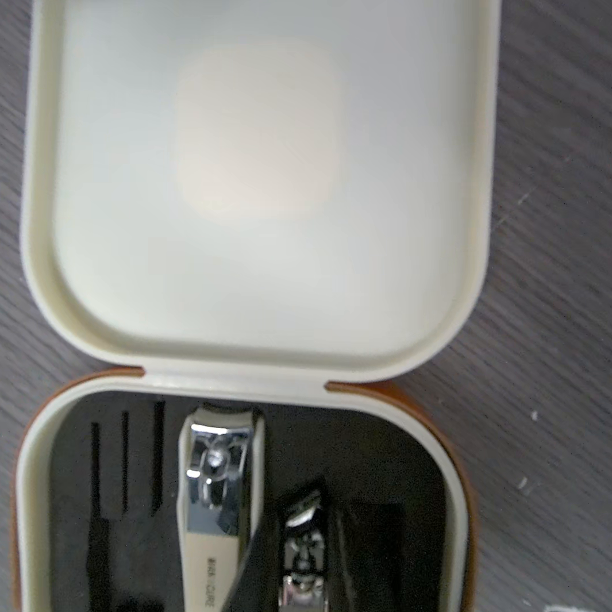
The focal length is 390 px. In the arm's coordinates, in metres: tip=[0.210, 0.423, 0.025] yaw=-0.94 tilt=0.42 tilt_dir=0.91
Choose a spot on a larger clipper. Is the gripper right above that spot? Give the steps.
Larger clipper: pixel (212, 499)
Going straight down, the gripper lands at: (321, 528)
Error right in the picture ~ -0.025 m
Error up in the picture ~ 0.008 m
Picture right, in the arm's axes = (cos(yaw), sin(yaw)) = (cos(-0.94), sin(-0.94)) = (0.590, -0.808)
Picture up, in the arm's axes = (-sin(yaw), cos(yaw)) = (0.808, 0.590)
Move = error right * picture right + error up * picture up = -0.025 * (0.590, -0.808) + 0.008 * (0.808, 0.590) = (-0.008, 0.025) m
Goal = tip + move = (0.210, 0.423) + (-0.008, 0.025) = (0.202, 0.448) m
Length of the move = sqrt((-0.008)**2 + 0.025**2) = 0.026 m
Lined up (within 0.02 m)? 0.026 >= 0.02, so no
